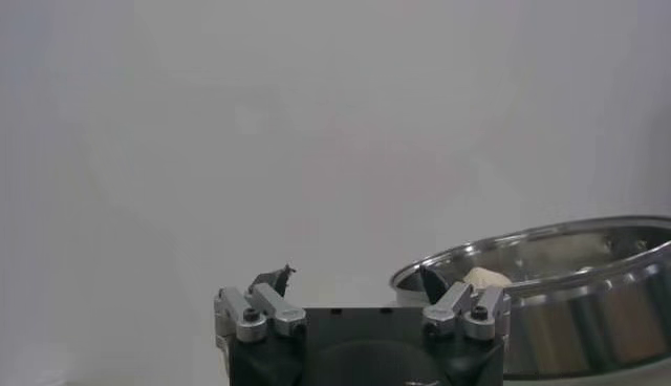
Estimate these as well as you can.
- depth from camera for the steamer at (x=566, y=252)
Tell me briefly.
- Estimated at 17.9 inches.
- At what distance from the camera does the surface at (x=225, y=208) appear? Tell me briefly.
- Its depth is about 26.6 inches.
- Tell me the distance from the camera to the surface at (x=467, y=204). Tell me briefly.
- The camera is 27.6 inches from the surface at (x=467, y=204).
- Estimate depth: the surface at (x=322, y=239). Tell me briefly.
- Depth: 27.0 inches.
